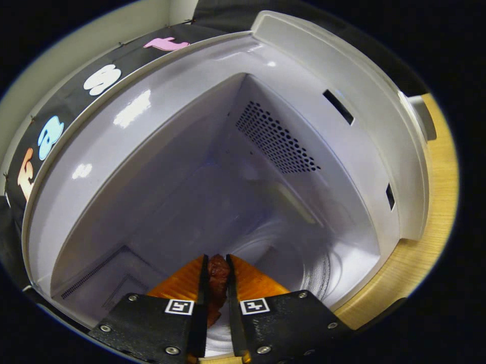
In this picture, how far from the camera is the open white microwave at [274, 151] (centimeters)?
11.1 cm.
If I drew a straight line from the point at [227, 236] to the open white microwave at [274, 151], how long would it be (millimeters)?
206 mm.
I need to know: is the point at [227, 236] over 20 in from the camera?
No.
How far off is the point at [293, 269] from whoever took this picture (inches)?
6.0 in.
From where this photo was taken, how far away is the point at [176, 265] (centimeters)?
23.8 cm.
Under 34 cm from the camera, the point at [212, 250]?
Yes.
